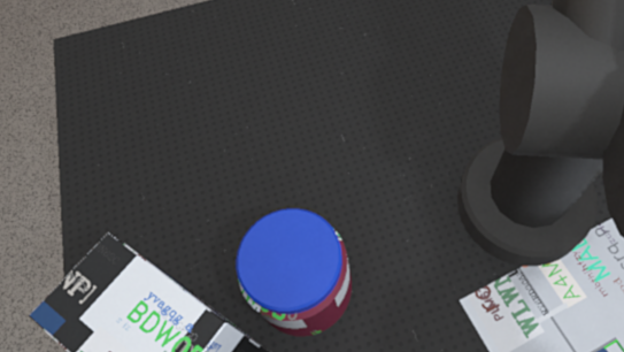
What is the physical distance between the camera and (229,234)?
0.49 metres

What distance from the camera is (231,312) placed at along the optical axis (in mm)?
459

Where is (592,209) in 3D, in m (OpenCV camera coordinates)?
(0.249, 0.030, 0.421)

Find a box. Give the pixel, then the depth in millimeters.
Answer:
(153, 339), 289 millimeters

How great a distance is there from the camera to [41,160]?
1.67 m

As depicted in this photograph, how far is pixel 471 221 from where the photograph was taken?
43.5cm

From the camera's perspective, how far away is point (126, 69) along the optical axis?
601 mm

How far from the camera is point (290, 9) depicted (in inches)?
24.30

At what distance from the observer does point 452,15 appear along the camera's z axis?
0.58 meters

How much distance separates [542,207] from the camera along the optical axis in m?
0.38

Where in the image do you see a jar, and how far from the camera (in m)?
(294, 272), 0.370 m
